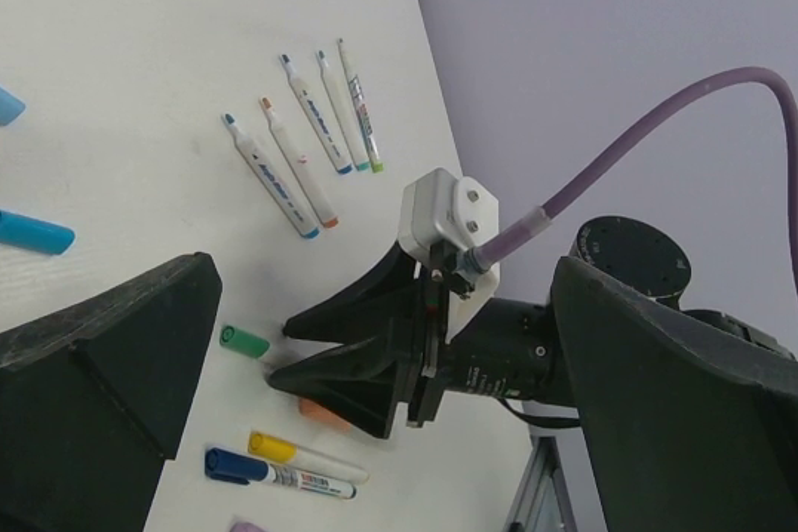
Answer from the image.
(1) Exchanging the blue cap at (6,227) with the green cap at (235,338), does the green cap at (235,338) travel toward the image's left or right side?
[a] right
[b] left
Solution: b
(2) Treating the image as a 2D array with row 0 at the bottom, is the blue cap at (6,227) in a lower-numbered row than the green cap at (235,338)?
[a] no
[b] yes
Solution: a
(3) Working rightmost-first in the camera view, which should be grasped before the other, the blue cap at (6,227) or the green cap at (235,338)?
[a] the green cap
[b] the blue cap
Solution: a
